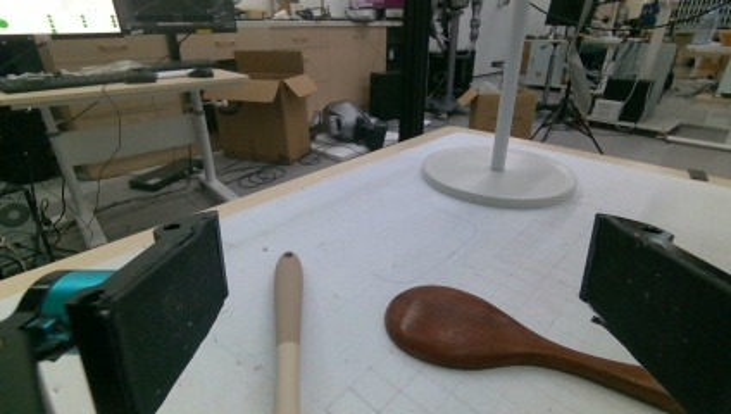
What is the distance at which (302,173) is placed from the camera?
2.271 metres

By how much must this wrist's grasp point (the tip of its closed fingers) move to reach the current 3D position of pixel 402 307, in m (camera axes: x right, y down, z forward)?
(0.017, 0.067, 0.163)

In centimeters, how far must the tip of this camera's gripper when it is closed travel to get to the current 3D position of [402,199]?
35.8

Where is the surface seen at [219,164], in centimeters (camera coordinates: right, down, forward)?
(-93.9, -26.9, 240.1)

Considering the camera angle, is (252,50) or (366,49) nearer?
(252,50)

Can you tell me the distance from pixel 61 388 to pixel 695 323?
1.009 feet

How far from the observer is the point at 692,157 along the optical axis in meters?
2.570

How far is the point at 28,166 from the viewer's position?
6.206ft

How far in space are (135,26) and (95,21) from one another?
145mm

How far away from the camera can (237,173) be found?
7.460 ft

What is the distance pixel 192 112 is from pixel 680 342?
2038mm

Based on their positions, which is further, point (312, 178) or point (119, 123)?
point (119, 123)

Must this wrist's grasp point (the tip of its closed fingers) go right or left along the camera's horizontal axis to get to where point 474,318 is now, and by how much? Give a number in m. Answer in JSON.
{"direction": "right", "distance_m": 0.067}

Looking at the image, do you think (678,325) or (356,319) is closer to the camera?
(678,325)

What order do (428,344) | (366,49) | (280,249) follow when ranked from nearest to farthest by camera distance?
(428,344), (280,249), (366,49)

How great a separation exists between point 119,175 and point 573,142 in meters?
3.153

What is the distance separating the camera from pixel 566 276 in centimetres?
32.7

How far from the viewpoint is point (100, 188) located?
81.46 inches

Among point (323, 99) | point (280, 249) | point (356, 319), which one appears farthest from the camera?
point (323, 99)

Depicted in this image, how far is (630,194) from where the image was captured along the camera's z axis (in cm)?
48.3

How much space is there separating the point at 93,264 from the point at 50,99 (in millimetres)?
1154

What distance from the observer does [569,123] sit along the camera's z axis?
3140mm

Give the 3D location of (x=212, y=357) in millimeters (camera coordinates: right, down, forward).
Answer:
(-102, 101, 248)

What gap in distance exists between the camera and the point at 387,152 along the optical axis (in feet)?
2.142

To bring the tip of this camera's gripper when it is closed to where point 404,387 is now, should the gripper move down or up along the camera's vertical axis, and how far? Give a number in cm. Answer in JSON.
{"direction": "down", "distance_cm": 10.3}

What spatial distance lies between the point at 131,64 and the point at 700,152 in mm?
3587

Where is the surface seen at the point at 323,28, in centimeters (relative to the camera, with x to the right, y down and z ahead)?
(-33.5, -140.0, 293.3)
